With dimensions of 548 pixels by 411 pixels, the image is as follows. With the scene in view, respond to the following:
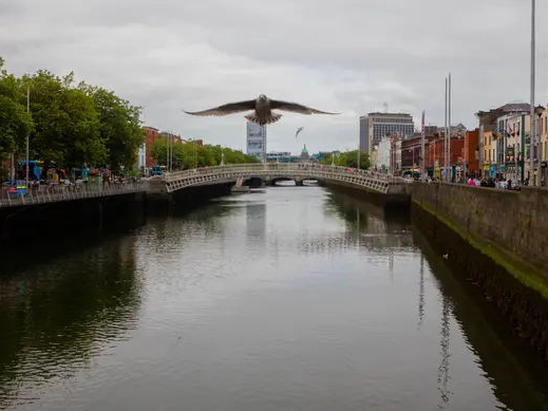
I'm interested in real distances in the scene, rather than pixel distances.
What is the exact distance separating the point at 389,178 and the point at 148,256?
38.9 meters

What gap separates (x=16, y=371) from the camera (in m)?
15.7

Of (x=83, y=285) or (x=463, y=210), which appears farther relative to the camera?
(x=463, y=210)

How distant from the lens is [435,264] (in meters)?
32.4

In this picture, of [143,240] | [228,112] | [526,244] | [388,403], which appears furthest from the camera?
[143,240]

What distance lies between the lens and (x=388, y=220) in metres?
57.9

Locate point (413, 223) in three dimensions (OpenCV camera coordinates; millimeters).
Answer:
(11220, 1445, 55360)

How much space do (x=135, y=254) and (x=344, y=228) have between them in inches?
747

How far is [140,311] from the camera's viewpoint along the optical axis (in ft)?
71.3

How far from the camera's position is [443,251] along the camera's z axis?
35757 millimetres

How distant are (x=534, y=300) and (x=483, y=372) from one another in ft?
8.25

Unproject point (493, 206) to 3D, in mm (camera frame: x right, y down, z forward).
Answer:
(8307, 40, 25981)

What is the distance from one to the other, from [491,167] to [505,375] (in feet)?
213

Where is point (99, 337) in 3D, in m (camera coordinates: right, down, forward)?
(-4.70, 3.56, 18.64)

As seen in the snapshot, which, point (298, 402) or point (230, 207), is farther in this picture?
point (230, 207)

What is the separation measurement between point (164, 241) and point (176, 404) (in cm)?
2802

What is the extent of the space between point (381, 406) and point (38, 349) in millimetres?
8979

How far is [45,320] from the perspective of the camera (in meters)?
20.5

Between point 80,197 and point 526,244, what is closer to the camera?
point 526,244

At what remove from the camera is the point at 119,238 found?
4357 centimetres

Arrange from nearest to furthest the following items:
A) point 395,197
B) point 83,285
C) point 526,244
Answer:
point 526,244, point 83,285, point 395,197

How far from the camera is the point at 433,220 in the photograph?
45.2 meters

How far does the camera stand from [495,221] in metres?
25.4
